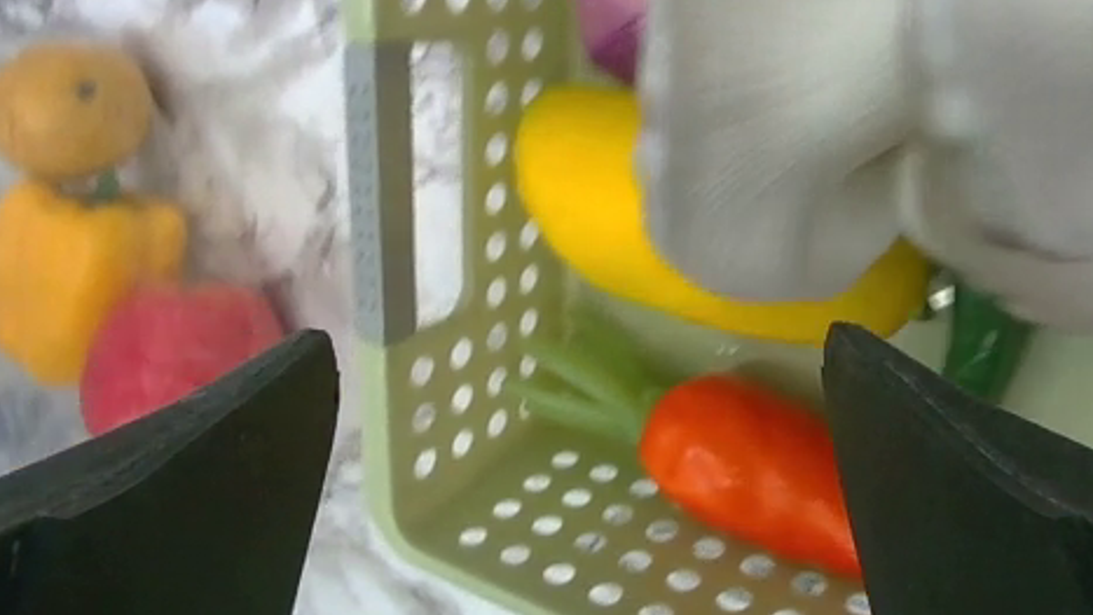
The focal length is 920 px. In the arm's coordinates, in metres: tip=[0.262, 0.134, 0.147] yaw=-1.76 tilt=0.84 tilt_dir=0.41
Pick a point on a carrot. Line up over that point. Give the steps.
Carrot: pixel (736, 452)
Where the gripper would land: (674, 294)
Offset right in the image ≈ -0.014 m (measured parallel to the ground, though from here the point appears right of the landing spot)
Offset up in the image ≈ -0.061 m
Image right, in the arm's axes = (cos(yaw), sin(yaw)) = (cos(-1.76), sin(-1.76)) = (-0.188, -0.982)
Image up, in the arm's axes = (-sin(yaw), cos(yaw)) = (0.982, -0.188)
Move = offset right * image right + offset up * image up = -0.014 * (-0.188, -0.982) + (-0.061) * (0.982, -0.188) = (-0.057, 0.025) m
Goal = tip + move = (0.262, 0.134) + (-0.057, 0.025) = (0.205, 0.159) m
Length of the move = sqrt((-0.057)^2 + 0.025^2) = 0.062 m
Lined up before moving (within 0.02 m)? 0.062 >= 0.02, so no
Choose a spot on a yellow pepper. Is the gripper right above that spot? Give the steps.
Yellow pepper: pixel (59, 258)
Where the gripper would land: (674, 294)
Offset right in the image ≈ -0.306 m
Offset up in the image ≈ -0.037 m (measured parallel to the ground, though from here the point appears above the landing spot)
Image right, in the arm's axes = (cos(yaw), sin(yaw)) = (cos(-1.76), sin(-1.76)) = (-0.188, -0.982)
Image up, in the arm's axes = (-sin(yaw), cos(yaw)) = (0.982, -0.188)
Move = offset right * image right + offset up * image up = -0.306 * (-0.188, -0.982) + (-0.037) * (0.982, -0.188) = (0.021, 0.307) m
Goal = tip + move = (0.262, 0.134) + (0.021, 0.307) = (0.283, 0.441) m
Length of the move = sqrt(0.021^2 + 0.307^2) = 0.308 m
Lined up (within 0.02 m)? 0.308 >= 0.02, so no
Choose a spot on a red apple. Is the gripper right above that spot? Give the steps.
Red apple: pixel (169, 340)
Where the gripper would land: (674, 294)
Offset right in the image ≈ -0.247 m
Offset up in the image ≈ -0.065 m
Image right, in the arm's axes = (cos(yaw), sin(yaw)) = (cos(-1.76), sin(-1.76)) = (-0.188, -0.982)
Image up, in the arm's axes = (-sin(yaw), cos(yaw)) = (0.982, -0.188)
Move = offset right * image right + offset up * image up = -0.247 * (-0.188, -0.982) + (-0.065) * (0.982, -0.188) = (-0.017, 0.255) m
Goal = tip + move = (0.262, 0.134) + (-0.017, 0.255) = (0.245, 0.389) m
Length of the move = sqrt((-0.017)^2 + 0.255^2) = 0.256 m
Lined up (within 0.02 m)? 0.256 >= 0.02, so no
